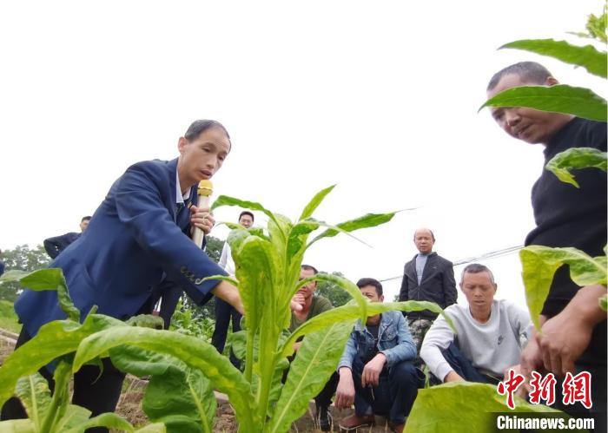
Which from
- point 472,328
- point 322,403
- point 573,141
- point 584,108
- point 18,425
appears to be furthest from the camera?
point 322,403

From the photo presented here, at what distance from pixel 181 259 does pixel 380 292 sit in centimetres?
350

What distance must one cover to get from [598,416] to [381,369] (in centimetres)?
250

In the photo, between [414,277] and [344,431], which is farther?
[414,277]

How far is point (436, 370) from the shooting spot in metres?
3.04

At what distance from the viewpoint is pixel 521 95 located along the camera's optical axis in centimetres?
72

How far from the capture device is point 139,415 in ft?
10.4

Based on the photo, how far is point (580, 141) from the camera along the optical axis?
4.85 feet

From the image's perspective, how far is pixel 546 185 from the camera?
1.55 meters

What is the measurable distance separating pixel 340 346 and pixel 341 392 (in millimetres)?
2618

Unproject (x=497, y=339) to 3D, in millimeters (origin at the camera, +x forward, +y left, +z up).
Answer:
(3293, -1407, -898)

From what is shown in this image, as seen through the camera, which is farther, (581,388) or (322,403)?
(322,403)

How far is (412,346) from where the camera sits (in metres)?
3.82

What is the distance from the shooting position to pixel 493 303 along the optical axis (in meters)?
3.44

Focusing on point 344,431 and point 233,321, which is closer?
point 344,431

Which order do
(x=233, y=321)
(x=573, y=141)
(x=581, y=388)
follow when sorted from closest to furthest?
(x=581, y=388) < (x=573, y=141) < (x=233, y=321)

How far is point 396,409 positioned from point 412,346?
1.69 feet

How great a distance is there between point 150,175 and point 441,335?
2501 millimetres

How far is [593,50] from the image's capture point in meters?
0.66

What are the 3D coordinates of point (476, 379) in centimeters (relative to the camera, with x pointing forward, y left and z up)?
(319, -122, -115)

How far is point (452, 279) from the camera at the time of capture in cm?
500

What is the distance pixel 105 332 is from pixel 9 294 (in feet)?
6.46

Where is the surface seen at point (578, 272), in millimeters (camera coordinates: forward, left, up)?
(650, -395, -80)
